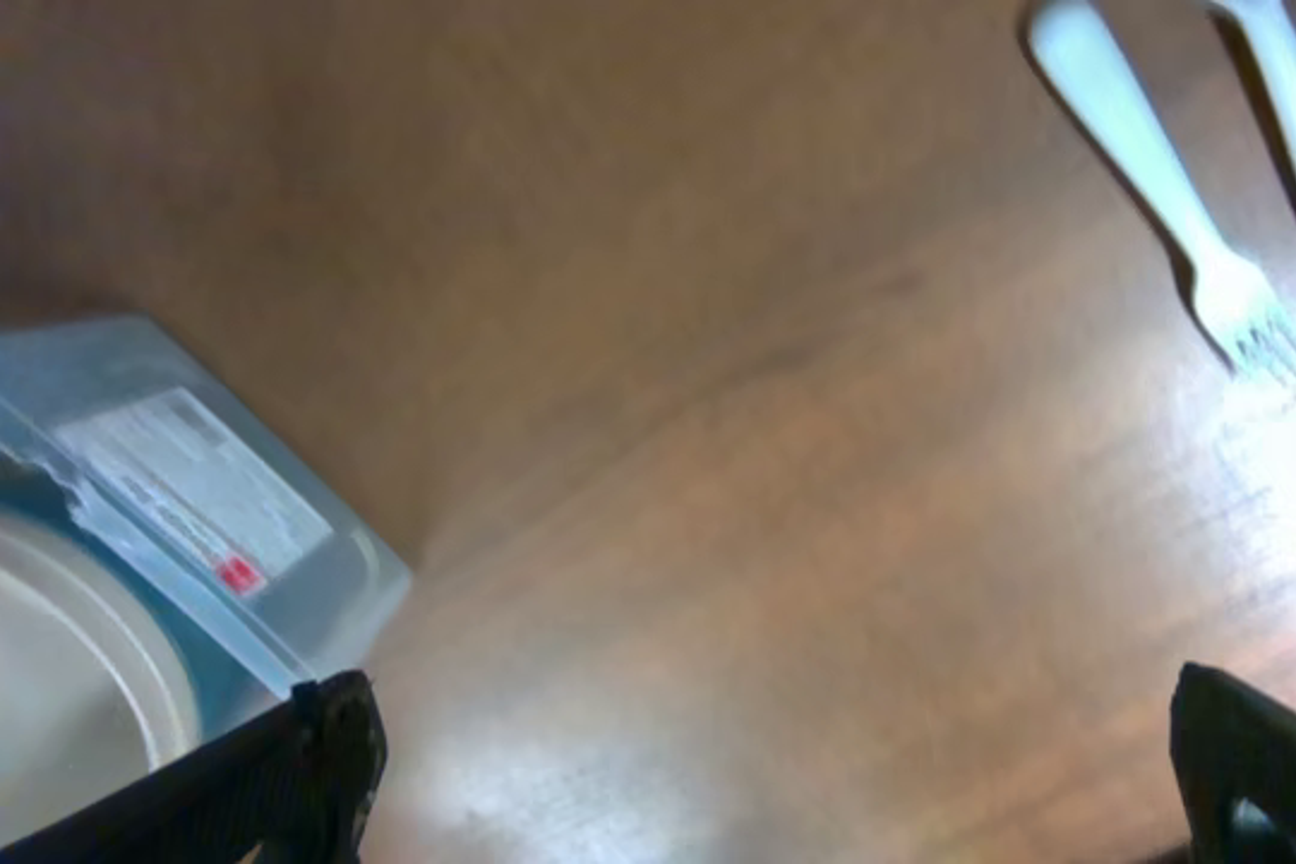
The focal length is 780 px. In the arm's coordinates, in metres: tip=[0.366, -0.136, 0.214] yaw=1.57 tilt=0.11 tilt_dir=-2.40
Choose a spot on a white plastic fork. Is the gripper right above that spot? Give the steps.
White plastic fork: pixel (1246, 322)
Where the gripper would land: (804, 327)
Gap right in the picture: about 0.164 m
Gap up in the picture: about 0.006 m
Picture right, in the arm's axes = (cos(yaw), sin(yaw)) = (cos(1.57), sin(1.57)) = (0.001, 1.000)
Picture up, in the arm's axes = (-sin(yaw), cos(yaw)) = (-1.000, 0.001)
Move = gap right * picture right + gap up * picture up = 0.164 * (0.001, 1.000) + 0.006 * (-1.000, 0.001) = (-0.006, 0.164) m
Goal = tip + move = (0.366, -0.136) + (-0.006, 0.164) = (0.360, 0.028) m
Distance to move = sqrt((-0.006)^2 + 0.164^2) = 0.164 m
Lined up (within 0.02 m)? 0.164 >= 0.02, so no
